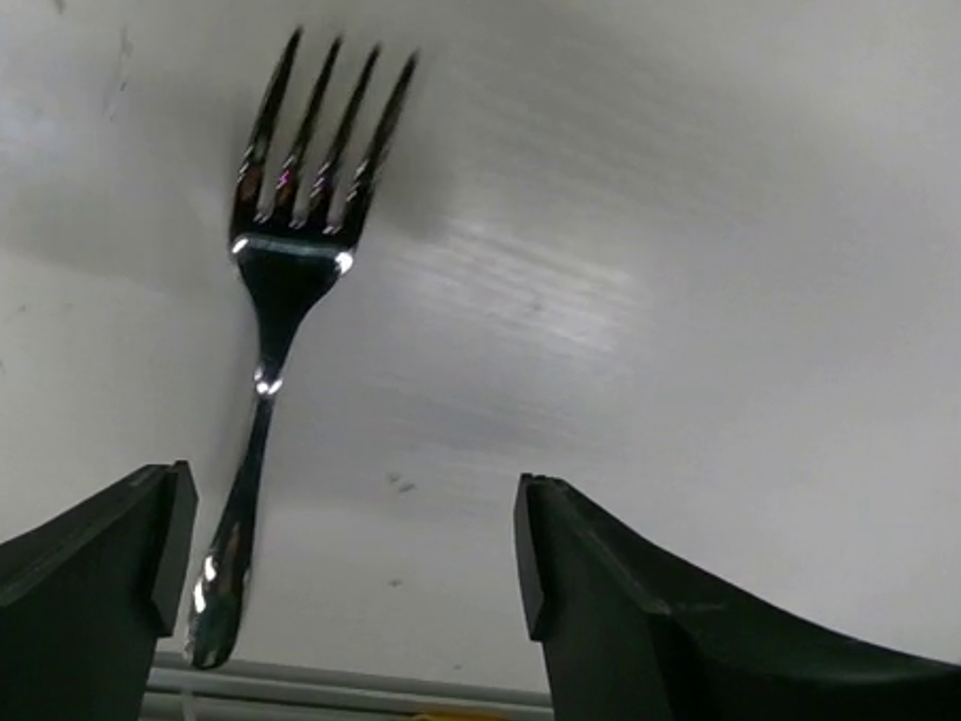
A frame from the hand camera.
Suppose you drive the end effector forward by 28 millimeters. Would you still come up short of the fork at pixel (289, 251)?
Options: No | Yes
Yes
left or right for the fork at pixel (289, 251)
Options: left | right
left
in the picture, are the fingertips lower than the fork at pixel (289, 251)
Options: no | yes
yes
